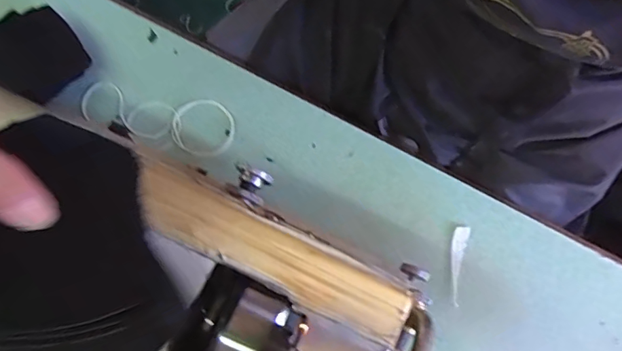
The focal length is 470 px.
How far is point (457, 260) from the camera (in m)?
0.432
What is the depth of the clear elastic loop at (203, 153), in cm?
46.1
